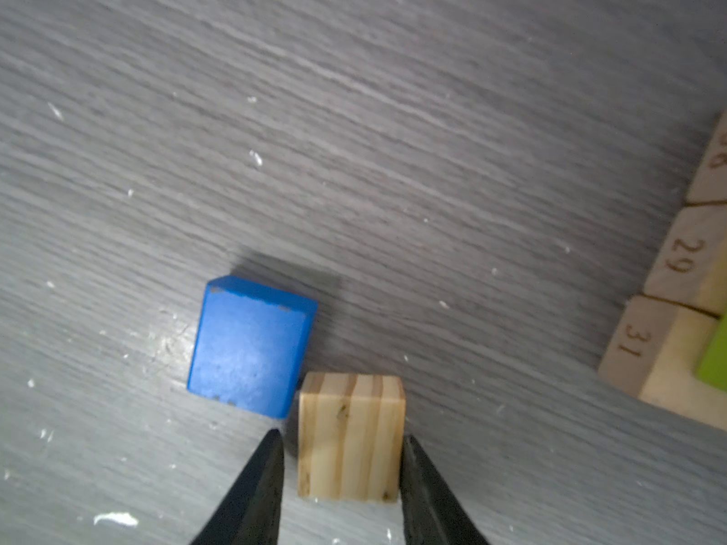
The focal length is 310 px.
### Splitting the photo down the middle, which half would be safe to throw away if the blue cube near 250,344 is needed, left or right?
right

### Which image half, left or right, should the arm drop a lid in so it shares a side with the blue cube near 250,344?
left

